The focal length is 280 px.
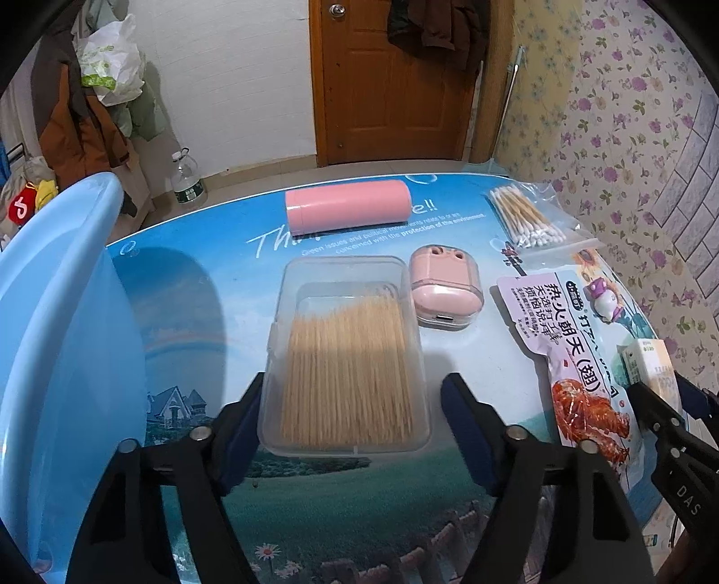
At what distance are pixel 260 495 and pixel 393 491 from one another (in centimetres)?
5.6

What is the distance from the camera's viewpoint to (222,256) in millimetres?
180

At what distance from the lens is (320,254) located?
178 millimetres

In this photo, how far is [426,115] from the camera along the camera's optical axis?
1231 mm

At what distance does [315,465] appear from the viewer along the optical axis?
101mm

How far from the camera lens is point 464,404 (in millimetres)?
84

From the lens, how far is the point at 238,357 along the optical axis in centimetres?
13.2

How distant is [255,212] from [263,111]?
1.265 meters

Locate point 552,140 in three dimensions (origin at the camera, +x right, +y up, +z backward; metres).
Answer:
(0.879, 0.744, -0.859)

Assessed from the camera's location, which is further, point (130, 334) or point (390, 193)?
point (390, 193)

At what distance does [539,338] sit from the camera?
12.9 centimetres

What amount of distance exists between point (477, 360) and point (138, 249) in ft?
0.938

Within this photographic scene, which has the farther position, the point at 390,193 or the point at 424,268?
the point at 390,193

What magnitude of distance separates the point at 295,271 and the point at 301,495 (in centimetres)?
11.6

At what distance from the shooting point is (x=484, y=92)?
105.3 centimetres

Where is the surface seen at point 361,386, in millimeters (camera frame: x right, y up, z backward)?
(1, -32, -103)
